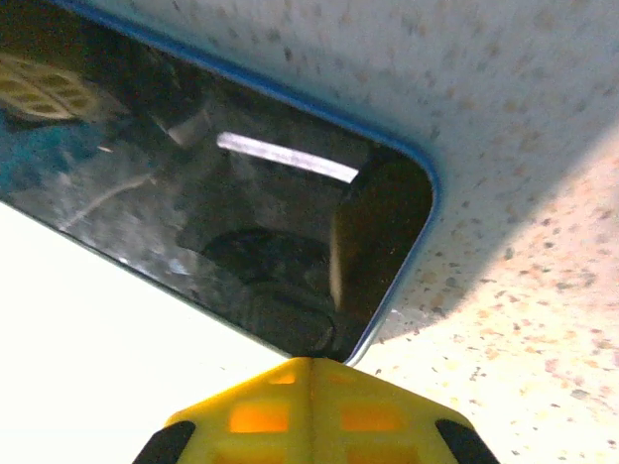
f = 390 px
### How far into the scene is the phone case @ (x=426, y=176), counting from the camera (cm)?
9

### camera to the spot at pixel (x=44, y=92) distance pls
Report lengths in cm.
11

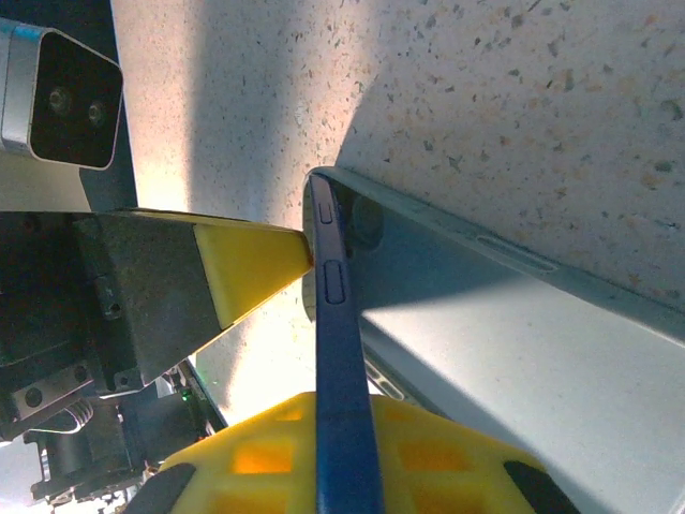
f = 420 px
### How far into the scene is the phone case @ (x=502, y=342), counting from the camera (cm)?
11

### camera to the spot at pixel (x=533, y=234) distance pls
Report lengths in cm.
11

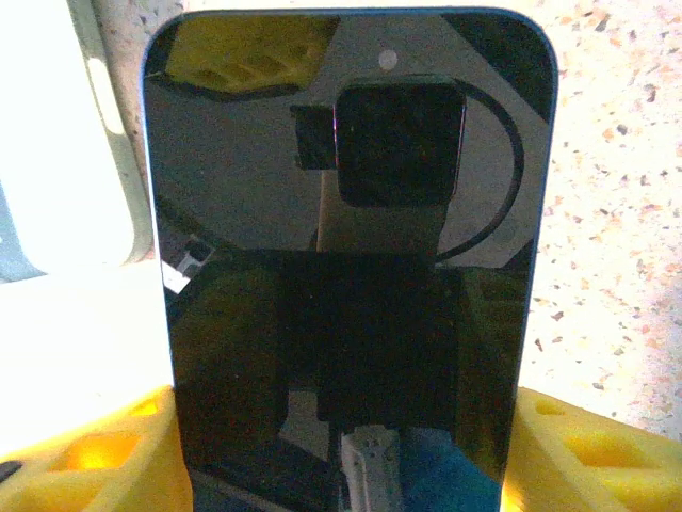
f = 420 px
### How far into the scene is the spot at pixel (x=562, y=277), counting from the camera (cm)?
12

### camera to the phone @ (x=352, y=267) distance pls
Report lengths in cm.
8

